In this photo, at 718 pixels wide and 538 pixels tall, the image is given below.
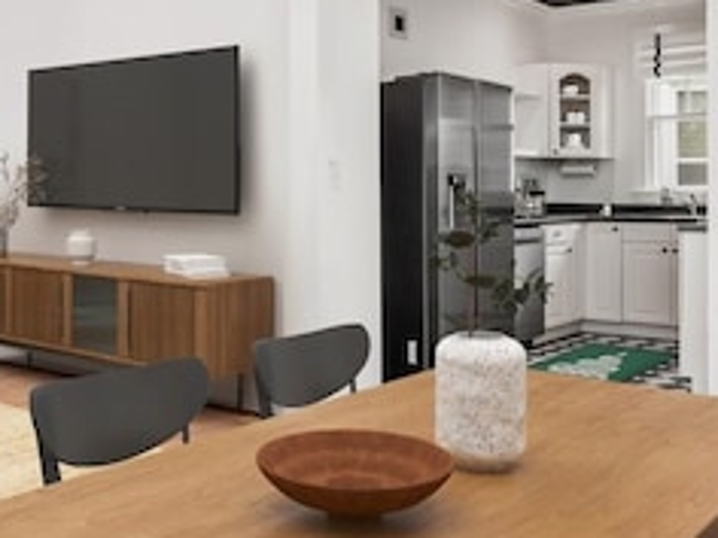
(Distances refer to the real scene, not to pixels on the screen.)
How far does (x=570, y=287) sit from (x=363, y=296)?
10.5 feet

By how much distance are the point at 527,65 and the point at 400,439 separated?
6.71 metres

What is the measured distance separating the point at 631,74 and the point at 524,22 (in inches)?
39.4

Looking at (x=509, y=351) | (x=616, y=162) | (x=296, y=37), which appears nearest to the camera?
(x=509, y=351)

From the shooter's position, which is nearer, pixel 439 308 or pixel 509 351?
pixel 509 351

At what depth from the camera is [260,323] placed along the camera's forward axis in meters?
4.81

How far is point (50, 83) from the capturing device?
5.88 meters

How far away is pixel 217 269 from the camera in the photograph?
16.1 ft

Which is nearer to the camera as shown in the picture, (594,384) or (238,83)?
(594,384)

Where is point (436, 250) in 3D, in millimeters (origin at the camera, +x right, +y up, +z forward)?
(437, 115, 5234)

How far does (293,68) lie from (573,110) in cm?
412

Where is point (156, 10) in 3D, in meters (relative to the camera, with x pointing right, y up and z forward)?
(-1.16, 1.50, 5.38)

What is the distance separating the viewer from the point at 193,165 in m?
5.11

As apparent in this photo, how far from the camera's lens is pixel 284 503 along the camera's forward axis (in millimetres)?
1417

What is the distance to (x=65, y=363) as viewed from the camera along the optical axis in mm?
5999

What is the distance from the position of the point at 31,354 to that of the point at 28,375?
0.18 meters

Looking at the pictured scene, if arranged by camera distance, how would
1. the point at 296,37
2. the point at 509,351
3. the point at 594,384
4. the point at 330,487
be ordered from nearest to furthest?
the point at 330,487 → the point at 509,351 → the point at 594,384 → the point at 296,37

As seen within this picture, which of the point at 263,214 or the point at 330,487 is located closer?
the point at 330,487

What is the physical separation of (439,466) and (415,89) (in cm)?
405

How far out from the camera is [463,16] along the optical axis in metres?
6.96

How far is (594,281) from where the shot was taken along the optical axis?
734 cm

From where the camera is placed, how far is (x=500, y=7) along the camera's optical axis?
7.39m

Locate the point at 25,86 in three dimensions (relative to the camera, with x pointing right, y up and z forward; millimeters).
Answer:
(-2167, 1210, 6190)
